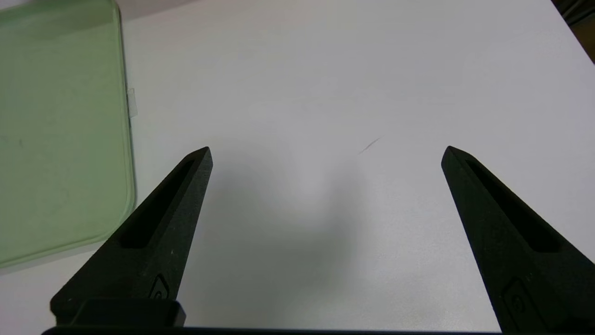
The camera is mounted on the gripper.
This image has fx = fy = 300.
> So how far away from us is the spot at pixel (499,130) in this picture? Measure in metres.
It's 0.243 m away.
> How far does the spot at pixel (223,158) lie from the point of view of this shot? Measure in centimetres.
About 25.6 cm.
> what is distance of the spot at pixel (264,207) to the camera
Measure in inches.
9.5 in or so.
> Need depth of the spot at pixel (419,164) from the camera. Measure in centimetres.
Somewhere near 24.0 cm.
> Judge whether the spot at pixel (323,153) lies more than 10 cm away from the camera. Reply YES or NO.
YES.
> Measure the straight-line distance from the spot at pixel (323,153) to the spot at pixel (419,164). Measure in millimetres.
About 77 mm apart.
